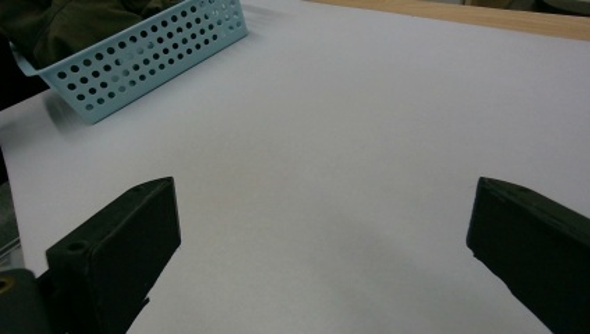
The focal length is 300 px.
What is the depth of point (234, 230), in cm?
22.7
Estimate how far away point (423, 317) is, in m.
0.160
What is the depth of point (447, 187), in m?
0.212
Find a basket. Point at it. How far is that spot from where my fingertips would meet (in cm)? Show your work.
Where the fingertips would meet: pixel (318, 184), depth: about 11.2 cm
Basket: pixel (139, 56), depth: about 39.0 cm
Ahead = object depth - fingertip depth = 39.0 - 11.2 = 27.8 cm
Right of the fingertips: about -20.9 cm
Down from the fingertips: about -15.0 cm
Distance = sqrt(ahead^2 + right^2 + down^2) = sqrt(27.8^2 + (-20.9)^2 + (-15.0)^2) = 37.9 cm
